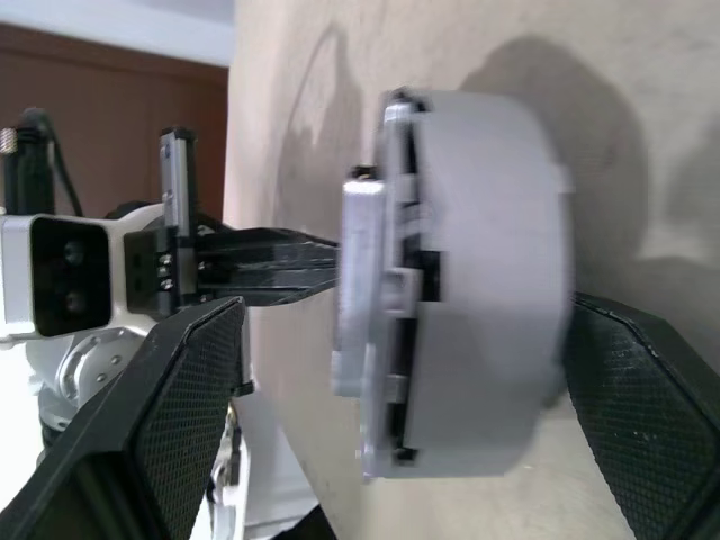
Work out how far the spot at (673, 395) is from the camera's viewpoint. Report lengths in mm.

Looks like 61 mm.

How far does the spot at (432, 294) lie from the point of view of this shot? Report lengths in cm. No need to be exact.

8 cm, roughly.

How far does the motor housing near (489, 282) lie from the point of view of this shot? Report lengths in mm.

It's about 77 mm away.

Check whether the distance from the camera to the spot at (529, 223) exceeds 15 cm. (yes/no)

No.

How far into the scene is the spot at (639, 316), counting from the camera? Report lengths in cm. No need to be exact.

I'd say 7 cm.

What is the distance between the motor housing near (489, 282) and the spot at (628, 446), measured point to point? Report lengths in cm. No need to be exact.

Estimated: 3 cm.

